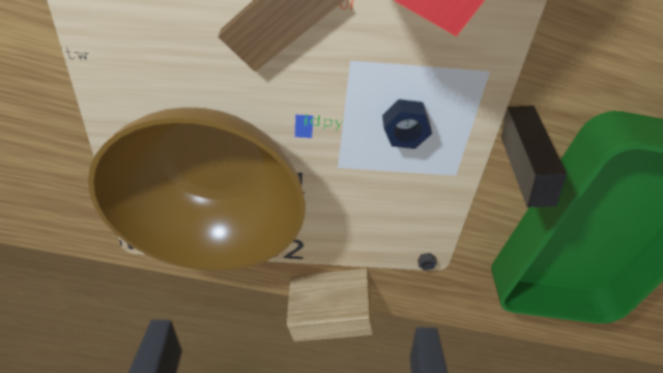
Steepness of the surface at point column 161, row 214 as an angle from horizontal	54°
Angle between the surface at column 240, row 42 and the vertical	90°
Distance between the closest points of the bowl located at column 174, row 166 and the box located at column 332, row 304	70 mm
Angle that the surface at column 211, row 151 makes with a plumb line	90°
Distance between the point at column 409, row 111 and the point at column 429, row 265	153 mm
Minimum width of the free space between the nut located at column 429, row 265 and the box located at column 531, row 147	115 mm
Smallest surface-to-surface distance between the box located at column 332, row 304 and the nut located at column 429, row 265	41 mm
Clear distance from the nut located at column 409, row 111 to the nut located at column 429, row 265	115 mm
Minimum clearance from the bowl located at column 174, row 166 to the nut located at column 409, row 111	57 mm
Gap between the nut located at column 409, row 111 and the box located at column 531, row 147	45 mm
